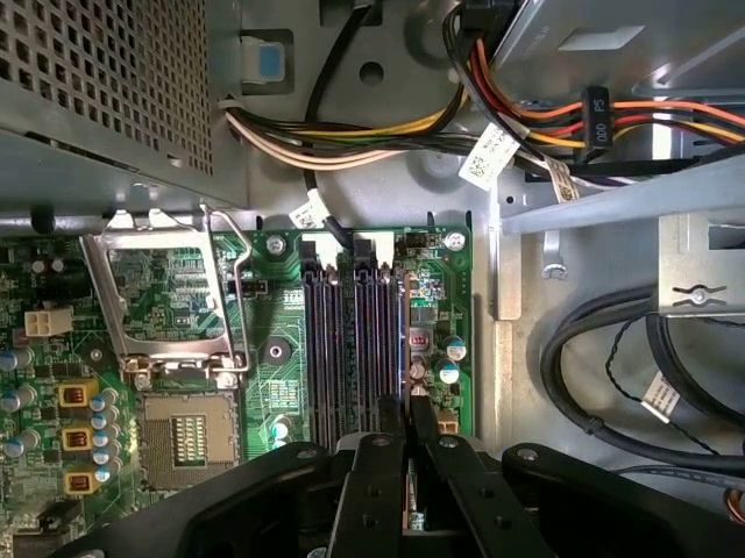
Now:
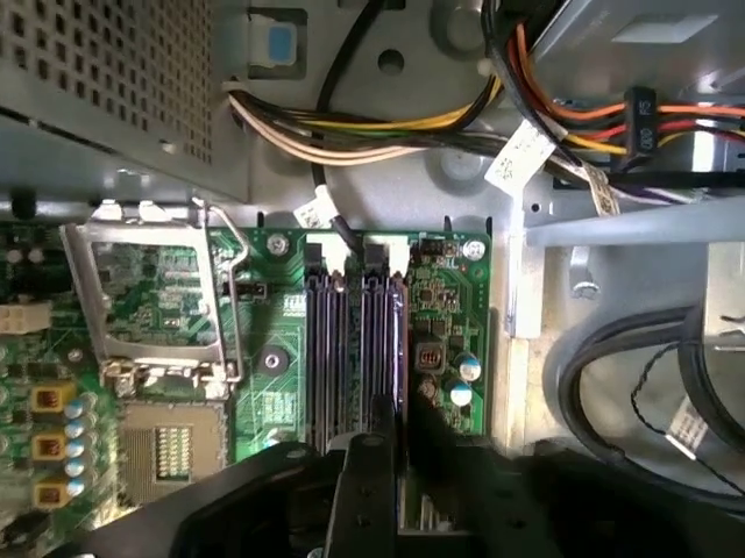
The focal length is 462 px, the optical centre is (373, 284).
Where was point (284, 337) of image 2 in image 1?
[286, 329]
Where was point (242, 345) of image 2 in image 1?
[248, 338]
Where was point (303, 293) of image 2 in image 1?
[301, 288]
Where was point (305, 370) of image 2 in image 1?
[306, 358]
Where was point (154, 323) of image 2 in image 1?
[166, 322]
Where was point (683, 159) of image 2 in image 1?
[644, 149]
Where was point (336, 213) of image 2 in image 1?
[328, 213]
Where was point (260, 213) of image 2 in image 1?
[258, 217]
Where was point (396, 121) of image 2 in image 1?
[378, 127]
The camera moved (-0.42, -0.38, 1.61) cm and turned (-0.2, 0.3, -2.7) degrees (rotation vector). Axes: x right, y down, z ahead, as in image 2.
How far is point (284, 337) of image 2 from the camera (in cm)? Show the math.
Same point in image 1: (286, 329)
Lens distortion: small
With the camera's turn undone = (286, 329) rotated by (0.2, -0.3, 2.7) degrees = (282, 323)
Shift in y = 323 - 337 = -14 px
Pixels from centre = 323 - 284 = 39 px
Depth = (focal length * move down - pixels from centre * move ahead) / shift = (462 * (-0.38) - 39 * 1.61) / (-14) = (-175.56 - 62.79) / (-14) = -238.35 / (-14) = 17.0 cm
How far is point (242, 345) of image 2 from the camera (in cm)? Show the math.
Same point in image 1: (248, 338)
Lens distortion: small
With the camera's turn undone = (248, 338) rotated by (0.2, -0.3, 2.7) degrees = (243, 330)
Shift in y = 330 - 345 = -15 px
Pixels from centre = 330 - 284 = 46 px
Depth = (focal length * move down - pixels from centre * move ahead) / shift = (462 * (-0.38) - 46 * 1.61) / (-15) = (-175.56 - 74.06) / (-15) = -249.62 / (-15) = 16.6 cm
